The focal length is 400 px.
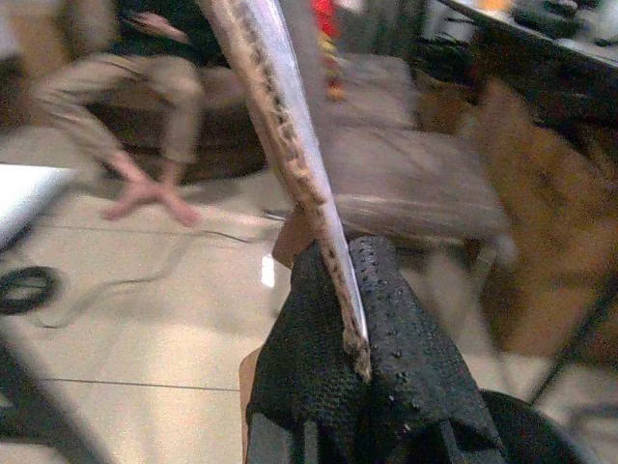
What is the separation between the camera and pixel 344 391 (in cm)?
5.4

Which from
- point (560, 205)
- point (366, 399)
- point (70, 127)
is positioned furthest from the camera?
point (70, 127)

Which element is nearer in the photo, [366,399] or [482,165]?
[366,399]

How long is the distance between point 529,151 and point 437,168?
251mm

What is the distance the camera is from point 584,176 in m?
0.804

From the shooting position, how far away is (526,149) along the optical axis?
96.2cm

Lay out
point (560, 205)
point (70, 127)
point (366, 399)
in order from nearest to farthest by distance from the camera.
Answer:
point (366, 399), point (560, 205), point (70, 127)

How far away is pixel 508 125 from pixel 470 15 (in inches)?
12.65

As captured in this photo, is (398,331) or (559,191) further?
(559,191)

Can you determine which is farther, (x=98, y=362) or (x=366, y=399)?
(x=98, y=362)

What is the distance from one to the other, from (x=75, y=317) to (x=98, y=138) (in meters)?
0.598

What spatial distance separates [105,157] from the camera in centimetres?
130.1

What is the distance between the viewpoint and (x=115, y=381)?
0.882 meters

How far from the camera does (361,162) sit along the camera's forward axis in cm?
89.9

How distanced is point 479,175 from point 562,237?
0.216 metres

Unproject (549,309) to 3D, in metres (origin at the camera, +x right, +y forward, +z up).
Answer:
(0.535, 0.880, -0.174)

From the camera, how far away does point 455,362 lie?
2.55 inches

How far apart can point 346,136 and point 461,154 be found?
0.285m

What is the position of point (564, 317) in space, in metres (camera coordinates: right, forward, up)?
(0.576, 0.892, -0.194)

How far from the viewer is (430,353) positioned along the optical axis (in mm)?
61

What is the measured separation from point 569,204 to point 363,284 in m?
0.930

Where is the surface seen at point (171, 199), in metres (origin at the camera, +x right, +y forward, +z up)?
(-0.476, 1.319, 0.111)

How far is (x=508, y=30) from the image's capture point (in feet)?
2.959
